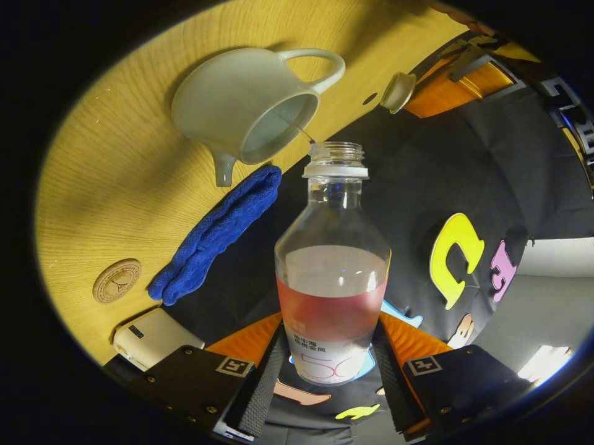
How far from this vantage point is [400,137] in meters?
0.488

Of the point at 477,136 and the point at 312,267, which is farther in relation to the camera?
the point at 477,136

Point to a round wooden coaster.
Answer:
[117,281]

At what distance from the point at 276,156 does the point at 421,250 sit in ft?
1.591

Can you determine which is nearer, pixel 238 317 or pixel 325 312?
pixel 325 312

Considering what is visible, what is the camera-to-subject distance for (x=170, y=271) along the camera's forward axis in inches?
10.50

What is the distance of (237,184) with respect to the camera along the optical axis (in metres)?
0.303

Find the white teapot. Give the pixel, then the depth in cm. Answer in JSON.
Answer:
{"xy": [247, 105], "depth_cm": 7.3}

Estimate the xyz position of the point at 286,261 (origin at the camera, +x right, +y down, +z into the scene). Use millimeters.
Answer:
(-5, 19, 84)

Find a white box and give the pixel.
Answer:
(154, 337)

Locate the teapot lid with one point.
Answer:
[398,91]

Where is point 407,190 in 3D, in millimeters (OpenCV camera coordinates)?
(320, -110, 504)

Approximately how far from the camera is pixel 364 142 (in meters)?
0.528

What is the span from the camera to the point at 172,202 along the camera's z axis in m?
0.187

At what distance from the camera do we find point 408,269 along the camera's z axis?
47.7 centimetres

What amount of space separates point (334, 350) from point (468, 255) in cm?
71.7

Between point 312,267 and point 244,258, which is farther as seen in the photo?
point 244,258

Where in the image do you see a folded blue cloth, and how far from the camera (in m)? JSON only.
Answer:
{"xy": [216, 235], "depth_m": 0.307}

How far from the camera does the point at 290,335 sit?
9.8 cm

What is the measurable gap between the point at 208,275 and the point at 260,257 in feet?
0.483

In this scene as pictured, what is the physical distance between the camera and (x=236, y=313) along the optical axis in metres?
0.437

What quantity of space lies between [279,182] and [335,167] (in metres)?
0.265
